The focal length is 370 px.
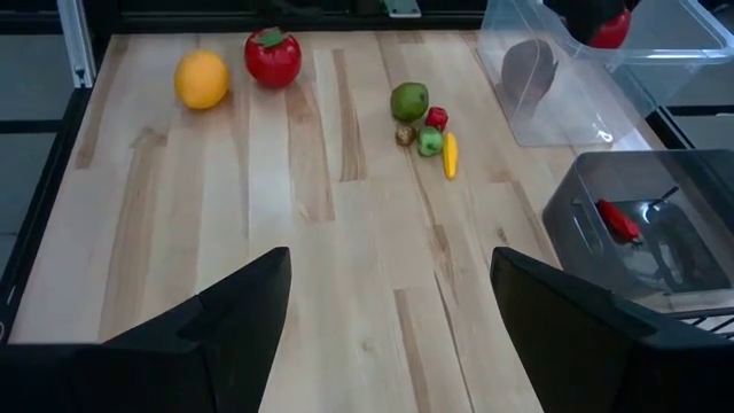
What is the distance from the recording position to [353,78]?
510 millimetres

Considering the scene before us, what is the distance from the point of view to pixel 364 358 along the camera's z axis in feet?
1.033

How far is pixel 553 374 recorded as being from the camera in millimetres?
80

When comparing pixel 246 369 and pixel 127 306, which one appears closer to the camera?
pixel 246 369

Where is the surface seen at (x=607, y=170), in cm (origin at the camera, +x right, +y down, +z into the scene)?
(24.8, -3.4, 38.0)

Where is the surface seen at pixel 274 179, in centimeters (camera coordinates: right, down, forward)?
(-9.8, -2.6, 40.7)

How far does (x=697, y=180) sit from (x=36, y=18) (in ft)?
2.743

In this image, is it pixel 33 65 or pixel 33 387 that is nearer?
pixel 33 387

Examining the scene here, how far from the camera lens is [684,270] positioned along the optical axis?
1.278ft

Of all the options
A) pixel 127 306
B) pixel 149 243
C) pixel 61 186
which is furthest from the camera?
pixel 61 186

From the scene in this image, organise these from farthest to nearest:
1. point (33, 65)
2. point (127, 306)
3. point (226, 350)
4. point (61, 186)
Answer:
point (33, 65), point (61, 186), point (127, 306), point (226, 350)

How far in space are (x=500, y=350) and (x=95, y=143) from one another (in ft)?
1.538

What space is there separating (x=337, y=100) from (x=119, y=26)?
325mm

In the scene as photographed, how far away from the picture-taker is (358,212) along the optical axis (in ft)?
1.291

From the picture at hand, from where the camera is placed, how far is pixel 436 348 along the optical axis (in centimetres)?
32.5

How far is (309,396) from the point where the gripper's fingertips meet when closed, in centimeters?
23.6

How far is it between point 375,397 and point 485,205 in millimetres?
228

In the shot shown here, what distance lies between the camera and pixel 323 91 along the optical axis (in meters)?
0.490

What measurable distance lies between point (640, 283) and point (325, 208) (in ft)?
0.933

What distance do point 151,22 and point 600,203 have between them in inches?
24.53

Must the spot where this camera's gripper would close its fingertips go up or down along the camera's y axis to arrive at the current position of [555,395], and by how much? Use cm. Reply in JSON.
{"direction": "down", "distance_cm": 2.3}

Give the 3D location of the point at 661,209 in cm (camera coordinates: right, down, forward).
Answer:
(34.4, 0.7, 42.9)

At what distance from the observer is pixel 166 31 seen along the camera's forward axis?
52.4cm

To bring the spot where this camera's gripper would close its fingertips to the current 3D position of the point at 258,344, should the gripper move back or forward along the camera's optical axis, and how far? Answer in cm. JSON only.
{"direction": "back", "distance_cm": 3.0}

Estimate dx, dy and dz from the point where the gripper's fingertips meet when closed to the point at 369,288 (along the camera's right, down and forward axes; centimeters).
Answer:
(-0.6, 6.0, 24.0)

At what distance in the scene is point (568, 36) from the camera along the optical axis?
34.1 centimetres

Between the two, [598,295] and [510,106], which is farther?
[510,106]
